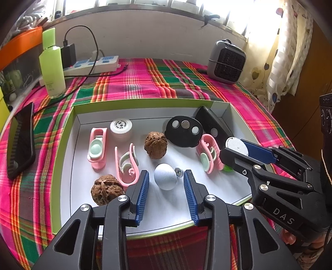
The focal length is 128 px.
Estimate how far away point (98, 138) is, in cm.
12.4
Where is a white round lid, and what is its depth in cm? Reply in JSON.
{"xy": [120, 125], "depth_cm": 14.2}
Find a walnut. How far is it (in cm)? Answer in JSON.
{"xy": [107, 190], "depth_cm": 8.5}
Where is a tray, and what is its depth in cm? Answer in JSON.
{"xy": [64, 158], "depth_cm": 10.0}
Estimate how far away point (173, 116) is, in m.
0.188
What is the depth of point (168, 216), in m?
0.108
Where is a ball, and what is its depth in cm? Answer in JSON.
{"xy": [165, 176], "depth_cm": 11.1}
